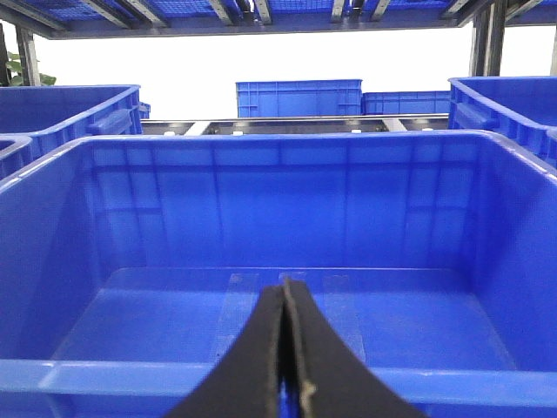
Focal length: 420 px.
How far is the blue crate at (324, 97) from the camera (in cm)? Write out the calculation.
Actual size ≈ 38.6 cm
Opposite edges: (238, 100), (360, 97)
Size in the image = sqrt((360 - 238)^2 + (100 - 97)^2) = 122 px
Depth = focal length * actual size / size in the image = 420 * 38.6 / 122 = 132.9 cm
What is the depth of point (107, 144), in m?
0.44
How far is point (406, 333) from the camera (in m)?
0.39
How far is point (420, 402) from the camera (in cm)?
14.7
